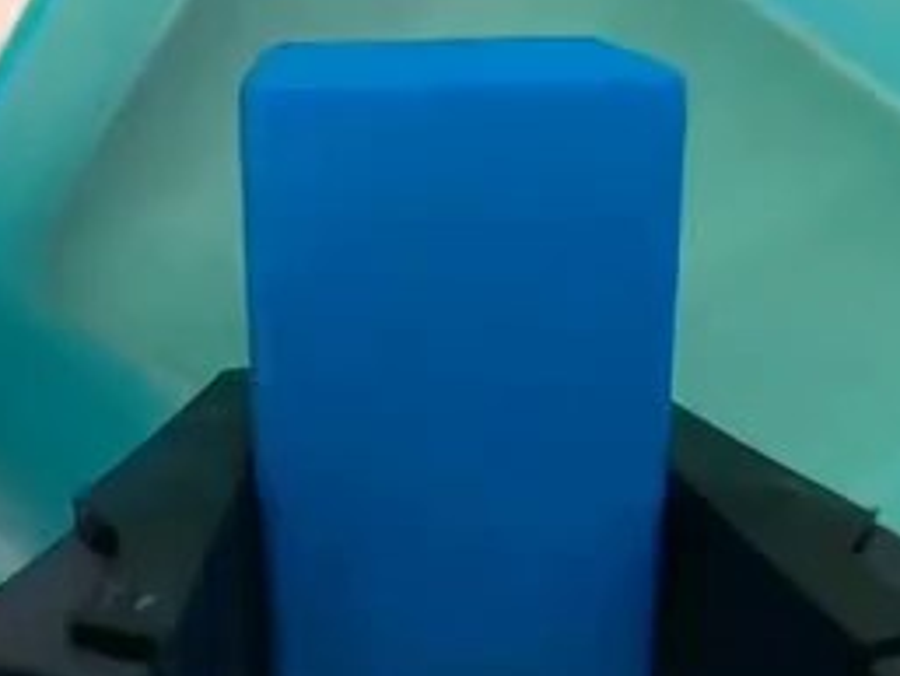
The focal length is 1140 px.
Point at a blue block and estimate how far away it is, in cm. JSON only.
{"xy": [460, 162], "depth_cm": 7.8}
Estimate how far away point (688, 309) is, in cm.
20.0
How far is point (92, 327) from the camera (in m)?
0.20
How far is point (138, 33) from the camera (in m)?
0.19
